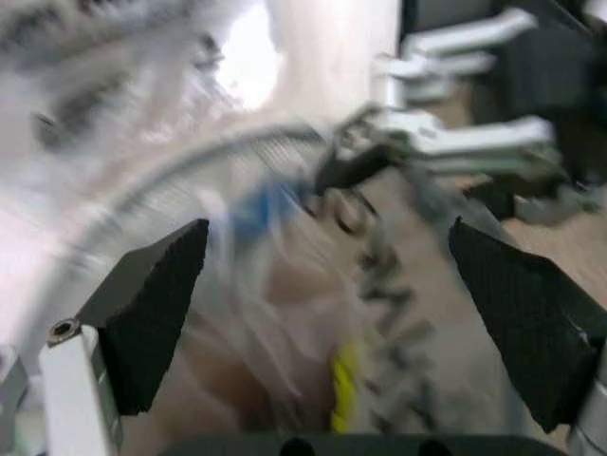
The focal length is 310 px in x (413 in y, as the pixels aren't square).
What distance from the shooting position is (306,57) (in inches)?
19.69

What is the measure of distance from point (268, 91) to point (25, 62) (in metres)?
0.241

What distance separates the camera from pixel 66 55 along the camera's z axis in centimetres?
30.4

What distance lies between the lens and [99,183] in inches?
14.27

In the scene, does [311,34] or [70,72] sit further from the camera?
[311,34]

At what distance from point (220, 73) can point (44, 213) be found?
0.215m

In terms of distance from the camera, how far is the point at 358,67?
58.1 centimetres

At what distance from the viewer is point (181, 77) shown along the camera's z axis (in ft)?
1.172

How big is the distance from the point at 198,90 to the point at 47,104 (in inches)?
5.85

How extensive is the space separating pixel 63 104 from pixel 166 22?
12.4 cm

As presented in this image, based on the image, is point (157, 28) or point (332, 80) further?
point (332, 80)

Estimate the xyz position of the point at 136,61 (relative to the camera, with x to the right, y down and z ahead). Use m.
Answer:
(-0.179, -0.138, 0.332)

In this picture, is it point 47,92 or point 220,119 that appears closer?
point 47,92

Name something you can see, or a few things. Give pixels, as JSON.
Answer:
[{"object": "crinkled garbage bag", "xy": [270, 214]}]

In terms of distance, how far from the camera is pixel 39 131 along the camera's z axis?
300mm

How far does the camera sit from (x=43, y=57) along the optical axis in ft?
0.962

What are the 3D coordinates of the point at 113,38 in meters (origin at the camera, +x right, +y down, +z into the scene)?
(-0.193, -0.149, 0.314)

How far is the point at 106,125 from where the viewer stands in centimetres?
34.8
